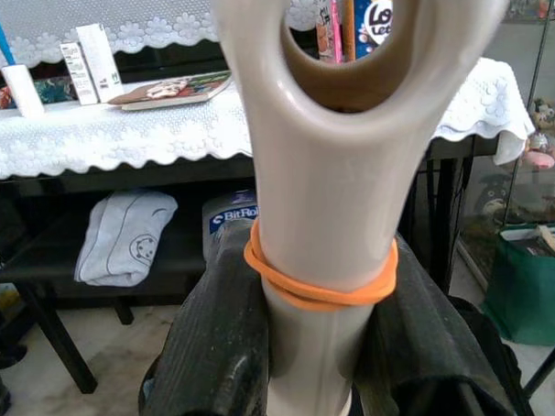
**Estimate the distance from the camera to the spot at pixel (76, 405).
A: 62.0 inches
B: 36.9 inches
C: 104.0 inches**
B

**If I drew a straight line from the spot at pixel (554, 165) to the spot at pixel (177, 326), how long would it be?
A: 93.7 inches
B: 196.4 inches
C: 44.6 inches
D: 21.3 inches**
C

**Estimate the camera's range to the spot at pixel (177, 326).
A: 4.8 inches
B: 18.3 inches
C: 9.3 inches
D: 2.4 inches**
D

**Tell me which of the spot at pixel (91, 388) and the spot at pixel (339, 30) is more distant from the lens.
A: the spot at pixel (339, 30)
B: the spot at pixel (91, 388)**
B

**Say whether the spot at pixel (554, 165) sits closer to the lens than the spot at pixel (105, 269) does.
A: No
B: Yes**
A

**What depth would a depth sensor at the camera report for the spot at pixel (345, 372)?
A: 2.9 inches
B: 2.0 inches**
A

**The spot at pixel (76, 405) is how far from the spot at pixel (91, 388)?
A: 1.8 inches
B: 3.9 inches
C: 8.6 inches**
A

